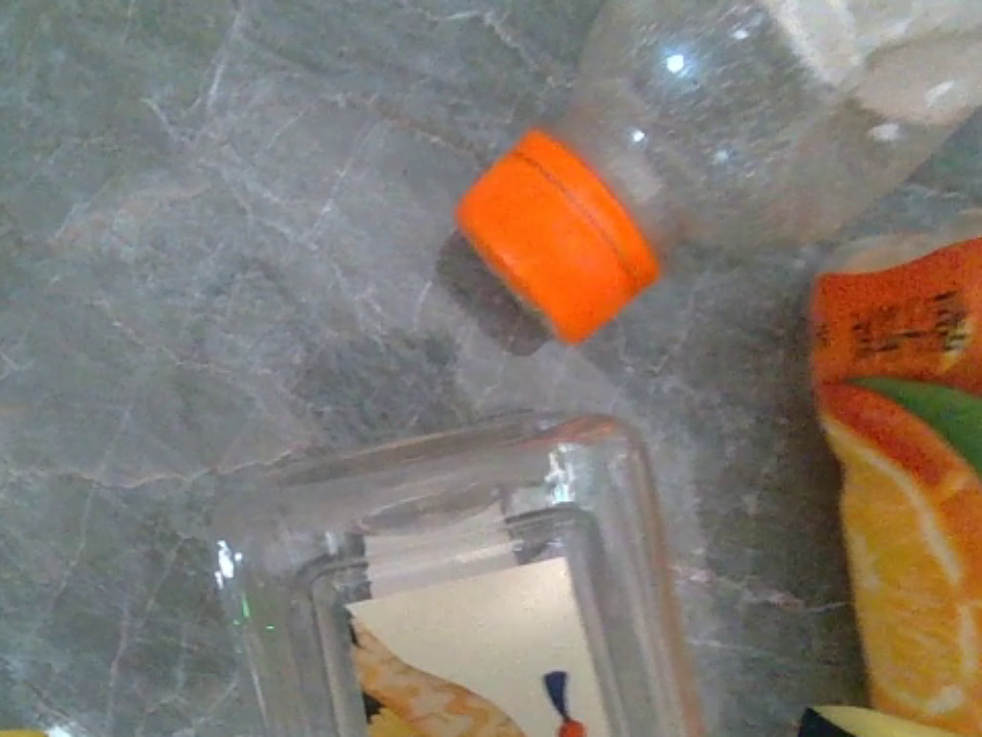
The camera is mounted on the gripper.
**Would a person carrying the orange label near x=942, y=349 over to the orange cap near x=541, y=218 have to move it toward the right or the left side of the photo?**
Left.

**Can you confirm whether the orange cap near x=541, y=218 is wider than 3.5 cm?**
No.

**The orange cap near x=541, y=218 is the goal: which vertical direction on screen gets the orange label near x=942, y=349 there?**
Up.

